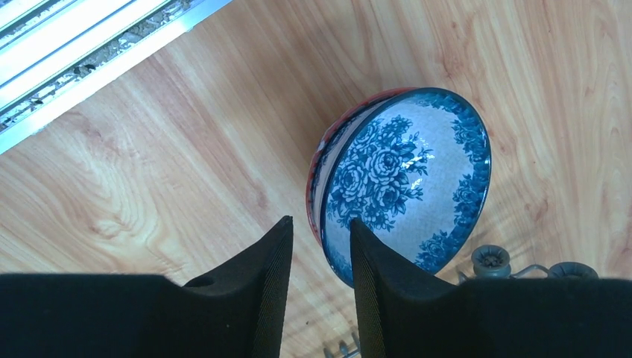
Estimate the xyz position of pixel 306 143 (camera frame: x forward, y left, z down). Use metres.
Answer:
(0.224, 0.010, -0.027)

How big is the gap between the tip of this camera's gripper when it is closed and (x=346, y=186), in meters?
0.026

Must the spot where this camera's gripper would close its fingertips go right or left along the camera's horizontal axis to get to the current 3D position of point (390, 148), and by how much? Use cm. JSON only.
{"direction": "right", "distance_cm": 3.7}

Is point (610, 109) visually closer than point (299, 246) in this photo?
No

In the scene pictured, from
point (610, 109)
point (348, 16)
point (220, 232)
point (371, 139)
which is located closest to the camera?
point (371, 139)

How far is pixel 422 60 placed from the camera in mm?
224

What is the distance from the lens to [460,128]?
0.545 feet

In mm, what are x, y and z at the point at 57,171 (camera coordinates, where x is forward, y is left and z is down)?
(189, 157, -6)

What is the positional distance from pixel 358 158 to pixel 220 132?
0.314ft

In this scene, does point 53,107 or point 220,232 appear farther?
point 220,232

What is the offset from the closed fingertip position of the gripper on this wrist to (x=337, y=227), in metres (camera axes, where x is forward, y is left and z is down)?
(0.012, -0.009, 0.004)

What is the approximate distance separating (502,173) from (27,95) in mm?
342

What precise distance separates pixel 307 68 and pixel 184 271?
167 mm

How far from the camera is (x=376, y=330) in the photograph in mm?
68

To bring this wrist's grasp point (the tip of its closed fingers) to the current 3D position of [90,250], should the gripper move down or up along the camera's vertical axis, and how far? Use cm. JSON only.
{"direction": "down", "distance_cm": 2.7}

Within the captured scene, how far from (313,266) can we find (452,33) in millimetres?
202

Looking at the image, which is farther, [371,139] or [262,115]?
[262,115]

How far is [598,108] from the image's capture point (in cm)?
28.3

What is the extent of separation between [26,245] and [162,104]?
0.125m

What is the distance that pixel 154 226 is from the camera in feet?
0.710

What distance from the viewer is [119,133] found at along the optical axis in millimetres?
191

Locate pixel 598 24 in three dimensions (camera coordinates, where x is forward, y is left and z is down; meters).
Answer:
(0.252, -0.219, -0.125)

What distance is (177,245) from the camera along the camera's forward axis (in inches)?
8.86

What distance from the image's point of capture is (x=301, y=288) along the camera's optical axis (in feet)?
0.874

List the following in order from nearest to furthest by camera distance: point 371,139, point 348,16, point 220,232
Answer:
point 371,139 < point 348,16 < point 220,232

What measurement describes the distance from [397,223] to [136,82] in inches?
6.72

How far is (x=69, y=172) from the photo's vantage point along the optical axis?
0.191 m
